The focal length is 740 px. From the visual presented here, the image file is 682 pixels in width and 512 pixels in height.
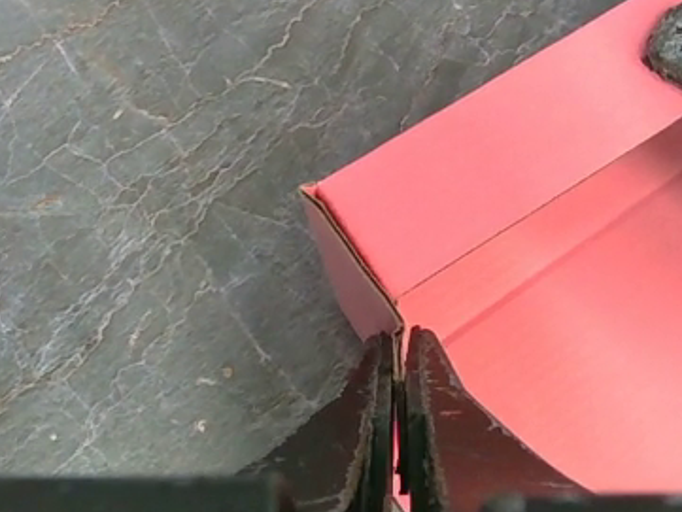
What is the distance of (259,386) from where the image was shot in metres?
0.190

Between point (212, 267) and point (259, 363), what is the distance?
0.090ft

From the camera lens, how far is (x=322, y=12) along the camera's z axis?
0.690 ft

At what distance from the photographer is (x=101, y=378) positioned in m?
0.186

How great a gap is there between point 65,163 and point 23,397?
0.059 meters

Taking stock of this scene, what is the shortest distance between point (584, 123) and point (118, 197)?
0.398ft

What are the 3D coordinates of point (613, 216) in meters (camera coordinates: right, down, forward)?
(0.078, -0.011, 0.205)

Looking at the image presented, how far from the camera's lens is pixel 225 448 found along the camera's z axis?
0.610ft

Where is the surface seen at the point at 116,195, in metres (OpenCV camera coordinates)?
(-0.057, -0.015, 0.194)

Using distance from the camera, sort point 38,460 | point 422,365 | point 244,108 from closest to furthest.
point 422,365 → point 38,460 → point 244,108

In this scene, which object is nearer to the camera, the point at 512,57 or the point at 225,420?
the point at 225,420

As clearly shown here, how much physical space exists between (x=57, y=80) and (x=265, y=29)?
0.183 feet

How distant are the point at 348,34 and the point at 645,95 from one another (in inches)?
4.16

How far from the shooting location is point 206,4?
207 mm

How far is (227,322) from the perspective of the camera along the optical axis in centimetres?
19.2

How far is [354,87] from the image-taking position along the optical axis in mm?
207

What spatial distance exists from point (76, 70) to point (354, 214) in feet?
0.367

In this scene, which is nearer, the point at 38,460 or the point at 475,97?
the point at 475,97

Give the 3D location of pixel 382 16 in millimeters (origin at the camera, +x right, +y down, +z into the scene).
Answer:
(12, -69, 212)

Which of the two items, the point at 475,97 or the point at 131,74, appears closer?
the point at 475,97

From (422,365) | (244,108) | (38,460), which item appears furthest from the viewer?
(244,108)

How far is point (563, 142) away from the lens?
0.402ft

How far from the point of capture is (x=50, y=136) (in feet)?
0.641
